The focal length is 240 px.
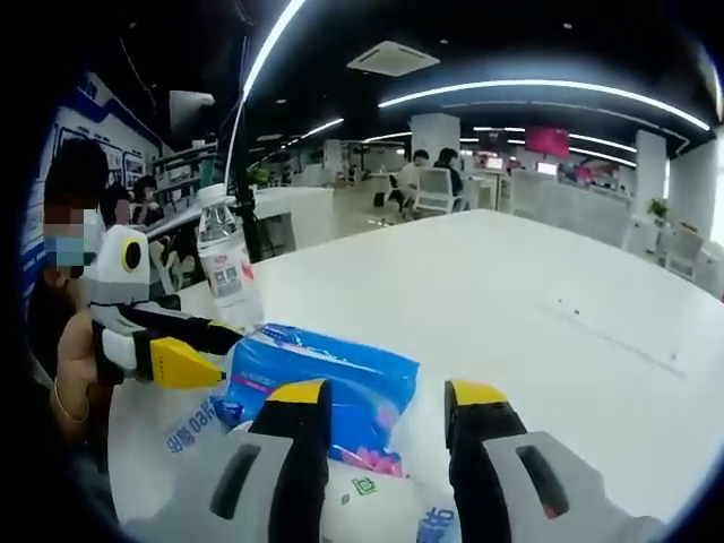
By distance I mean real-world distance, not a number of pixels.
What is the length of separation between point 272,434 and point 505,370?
0.779 ft

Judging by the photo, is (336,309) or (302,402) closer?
(302,402)

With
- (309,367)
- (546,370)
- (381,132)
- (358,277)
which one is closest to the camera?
(309,367)

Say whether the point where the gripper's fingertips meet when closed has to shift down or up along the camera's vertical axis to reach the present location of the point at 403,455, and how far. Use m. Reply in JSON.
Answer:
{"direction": "down", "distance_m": 0.077}

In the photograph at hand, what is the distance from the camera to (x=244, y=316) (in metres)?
0.238

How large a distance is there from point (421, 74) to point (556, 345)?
12.276 ft

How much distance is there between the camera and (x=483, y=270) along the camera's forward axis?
1.720 feet

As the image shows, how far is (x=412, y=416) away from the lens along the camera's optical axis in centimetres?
17.8

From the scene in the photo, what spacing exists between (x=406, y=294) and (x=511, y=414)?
0.342 meters

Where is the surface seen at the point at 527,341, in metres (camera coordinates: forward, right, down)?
(0.266, 0.185, 0.085)

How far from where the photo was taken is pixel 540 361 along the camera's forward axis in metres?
0.226

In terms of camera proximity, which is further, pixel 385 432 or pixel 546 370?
pixel 546 370

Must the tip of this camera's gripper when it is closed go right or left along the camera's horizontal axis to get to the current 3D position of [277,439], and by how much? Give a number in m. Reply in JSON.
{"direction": "left", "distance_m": 0.045}

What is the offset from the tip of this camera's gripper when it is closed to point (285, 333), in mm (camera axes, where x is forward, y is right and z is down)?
(52, -92, -9)

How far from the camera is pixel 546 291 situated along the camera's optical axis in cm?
40.7

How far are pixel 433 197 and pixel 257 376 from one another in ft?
9.348

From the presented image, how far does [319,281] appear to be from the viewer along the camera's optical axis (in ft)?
1.551

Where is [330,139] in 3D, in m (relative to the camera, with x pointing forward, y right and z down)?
(4.415, -1.155, -2.886)

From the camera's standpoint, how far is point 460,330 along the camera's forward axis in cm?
30.1

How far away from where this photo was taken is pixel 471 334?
0.293 metres

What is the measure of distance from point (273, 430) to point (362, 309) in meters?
0.302

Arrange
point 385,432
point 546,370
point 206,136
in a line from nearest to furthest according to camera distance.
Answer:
point 385,432 → point 546,370 → point 206,136

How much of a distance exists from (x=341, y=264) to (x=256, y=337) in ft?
1.375

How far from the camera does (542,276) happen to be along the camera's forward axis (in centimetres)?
48.3

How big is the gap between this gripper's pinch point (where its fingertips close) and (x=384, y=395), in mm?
28

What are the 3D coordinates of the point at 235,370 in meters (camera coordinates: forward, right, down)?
(0.143, -0.111, 0.070)
